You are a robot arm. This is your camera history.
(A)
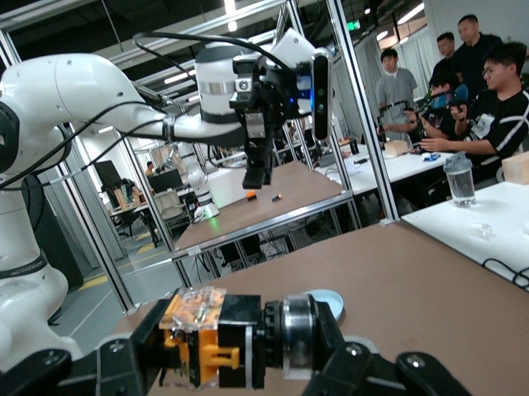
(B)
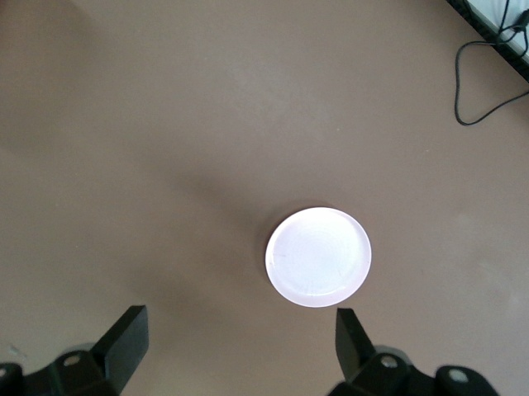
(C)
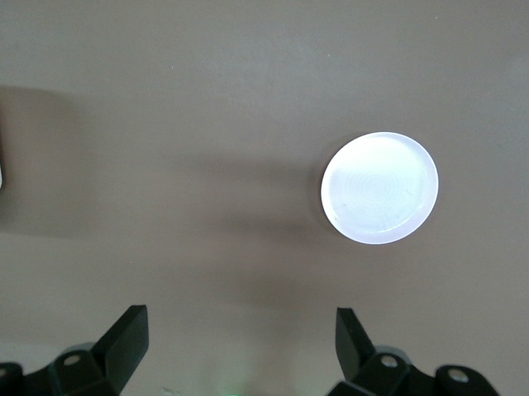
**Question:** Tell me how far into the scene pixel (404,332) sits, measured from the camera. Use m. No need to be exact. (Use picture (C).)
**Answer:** ~0.60 m

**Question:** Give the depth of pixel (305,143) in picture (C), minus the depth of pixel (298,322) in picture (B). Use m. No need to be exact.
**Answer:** -0.08 m

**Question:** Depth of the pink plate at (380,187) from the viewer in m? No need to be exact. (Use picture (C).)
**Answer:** ~0.52 m

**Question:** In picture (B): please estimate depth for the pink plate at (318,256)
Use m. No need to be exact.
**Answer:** ~0.57 m

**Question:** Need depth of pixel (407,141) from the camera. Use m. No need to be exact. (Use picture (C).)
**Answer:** ~0.50 m

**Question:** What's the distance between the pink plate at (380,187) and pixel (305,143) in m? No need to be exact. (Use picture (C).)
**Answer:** ~0.14 m

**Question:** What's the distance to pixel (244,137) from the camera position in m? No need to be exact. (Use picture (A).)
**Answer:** ~0.43 m

